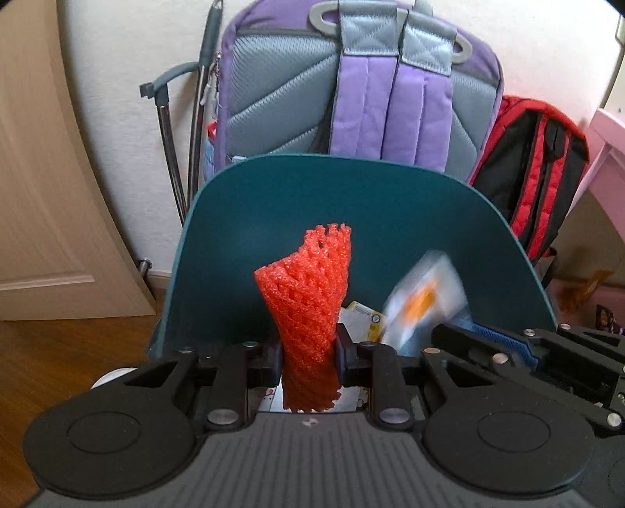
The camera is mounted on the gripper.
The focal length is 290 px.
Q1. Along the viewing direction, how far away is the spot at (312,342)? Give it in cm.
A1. about 11.6cm

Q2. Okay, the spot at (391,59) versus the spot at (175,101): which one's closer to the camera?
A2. the spot at (391,59)

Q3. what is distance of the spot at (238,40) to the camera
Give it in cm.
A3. about 20.1cm

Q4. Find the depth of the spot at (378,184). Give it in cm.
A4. about 22.6cm

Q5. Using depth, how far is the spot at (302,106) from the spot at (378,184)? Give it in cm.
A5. about 10.4cm

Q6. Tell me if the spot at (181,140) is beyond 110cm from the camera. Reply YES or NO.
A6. NO

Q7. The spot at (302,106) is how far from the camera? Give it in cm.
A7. about 24.4cm

